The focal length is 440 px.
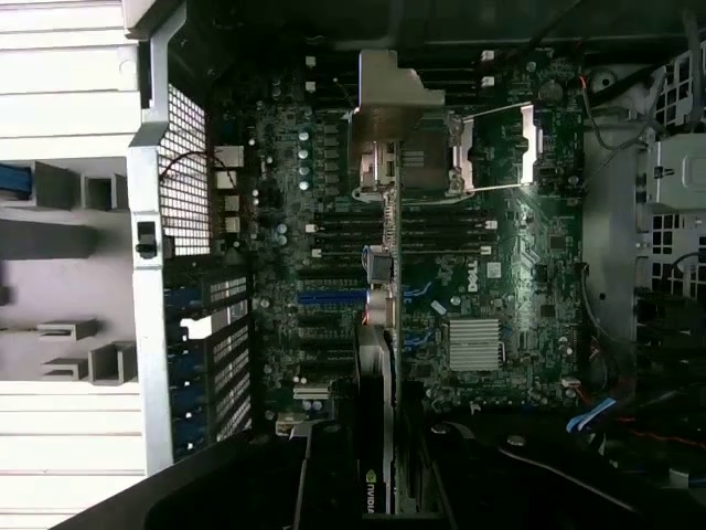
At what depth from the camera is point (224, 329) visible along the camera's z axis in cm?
31.3

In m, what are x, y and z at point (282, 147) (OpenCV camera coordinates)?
(-0.059, -0.105, 0.371)

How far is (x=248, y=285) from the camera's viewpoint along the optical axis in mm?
377

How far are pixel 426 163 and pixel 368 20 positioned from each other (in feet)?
0.385

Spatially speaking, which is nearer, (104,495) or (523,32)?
(523,32)

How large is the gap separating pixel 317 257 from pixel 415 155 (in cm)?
12.0

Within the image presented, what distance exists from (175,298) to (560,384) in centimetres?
31.8

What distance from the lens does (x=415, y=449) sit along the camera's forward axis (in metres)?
0.112

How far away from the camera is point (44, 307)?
1.332ft

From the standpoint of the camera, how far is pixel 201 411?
27.6cm

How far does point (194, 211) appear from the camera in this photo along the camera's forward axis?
310 mm

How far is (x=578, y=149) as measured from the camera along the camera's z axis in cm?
36.0

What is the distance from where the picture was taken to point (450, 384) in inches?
14.80

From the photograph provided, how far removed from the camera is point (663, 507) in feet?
0.245

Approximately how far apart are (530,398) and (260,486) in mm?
335

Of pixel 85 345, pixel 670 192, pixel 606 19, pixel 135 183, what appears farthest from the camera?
pixel 85 345

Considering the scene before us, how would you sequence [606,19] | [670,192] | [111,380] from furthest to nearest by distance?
[111,380] > [606,19] > [670,192]

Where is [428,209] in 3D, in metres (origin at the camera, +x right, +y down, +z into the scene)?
(0.065, -0.052, 0.368)

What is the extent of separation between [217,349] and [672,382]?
0.314 m

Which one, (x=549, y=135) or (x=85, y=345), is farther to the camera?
(x=85, y=345)

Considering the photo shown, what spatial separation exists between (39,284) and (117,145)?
151 mm

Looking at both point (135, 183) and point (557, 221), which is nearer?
point (135, 183)

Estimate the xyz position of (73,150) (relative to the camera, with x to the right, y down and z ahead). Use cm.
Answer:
(-26.1, -11.2, 40.3)
